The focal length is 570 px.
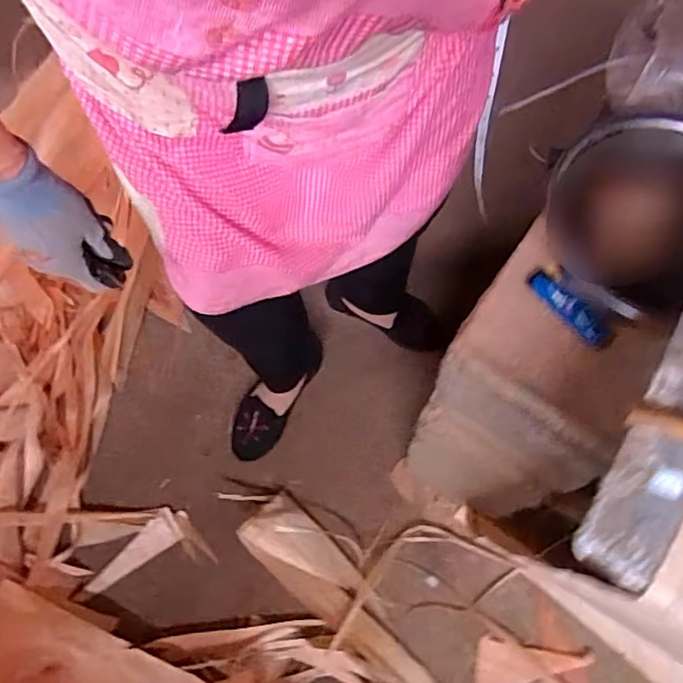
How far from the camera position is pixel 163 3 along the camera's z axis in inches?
9.89

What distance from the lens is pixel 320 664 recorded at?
36.10 inches

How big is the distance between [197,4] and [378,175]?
398mm

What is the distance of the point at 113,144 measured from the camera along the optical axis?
0.561m

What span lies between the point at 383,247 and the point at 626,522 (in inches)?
20.30

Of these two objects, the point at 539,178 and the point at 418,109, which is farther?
the point at 539,178

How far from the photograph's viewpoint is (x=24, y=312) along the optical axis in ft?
3.917

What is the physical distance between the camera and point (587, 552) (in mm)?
317

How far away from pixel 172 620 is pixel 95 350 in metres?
0.511

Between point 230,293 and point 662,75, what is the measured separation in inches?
19.80

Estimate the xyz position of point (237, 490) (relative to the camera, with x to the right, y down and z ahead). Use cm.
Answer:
(-18.3, 27.5, 106.3)

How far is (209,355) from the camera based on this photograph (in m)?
1.160

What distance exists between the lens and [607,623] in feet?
3.002

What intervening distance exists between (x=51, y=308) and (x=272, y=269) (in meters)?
0.651

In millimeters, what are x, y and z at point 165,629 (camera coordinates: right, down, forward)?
(-289, 487, 981)

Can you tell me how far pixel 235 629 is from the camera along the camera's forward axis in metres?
0.976

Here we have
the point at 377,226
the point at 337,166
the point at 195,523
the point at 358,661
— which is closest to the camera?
the point at 337,166

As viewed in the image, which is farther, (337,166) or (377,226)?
(377,226)

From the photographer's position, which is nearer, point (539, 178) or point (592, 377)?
point (592, 377)

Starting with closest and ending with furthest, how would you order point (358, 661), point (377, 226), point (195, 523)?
point (377, 226), point (358, 661), point (195, 523)

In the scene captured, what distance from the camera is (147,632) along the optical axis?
38.47 inches

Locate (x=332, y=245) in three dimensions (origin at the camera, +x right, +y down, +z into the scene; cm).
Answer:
(-0.6, -11.7, 71.3)

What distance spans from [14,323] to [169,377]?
1.022 ft
